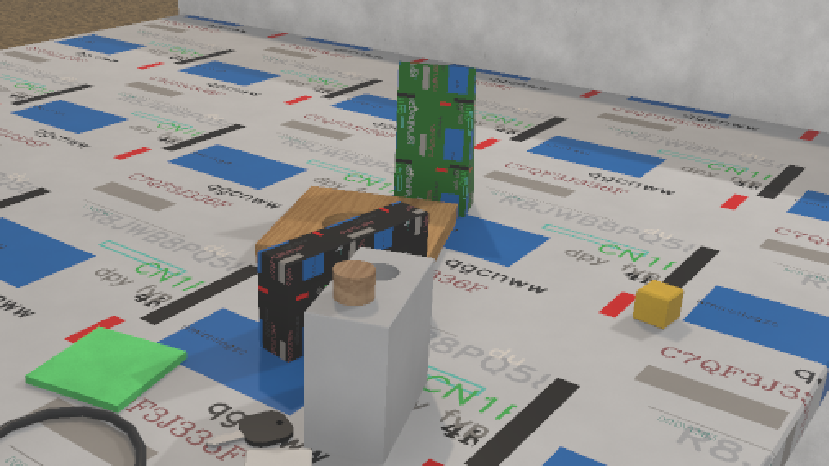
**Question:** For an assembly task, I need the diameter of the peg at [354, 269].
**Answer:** 0.02 metres

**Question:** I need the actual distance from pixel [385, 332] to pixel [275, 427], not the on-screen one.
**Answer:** 0.09 metres

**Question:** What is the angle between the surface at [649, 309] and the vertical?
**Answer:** 0 deg

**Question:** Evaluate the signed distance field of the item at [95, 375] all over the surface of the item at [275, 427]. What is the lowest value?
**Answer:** 0.06 metres

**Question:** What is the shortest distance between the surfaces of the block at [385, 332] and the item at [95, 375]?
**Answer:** 0.09 metres

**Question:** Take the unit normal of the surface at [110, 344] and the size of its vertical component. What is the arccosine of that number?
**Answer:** 0 deg

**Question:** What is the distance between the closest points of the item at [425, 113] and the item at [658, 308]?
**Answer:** 0.18 metres

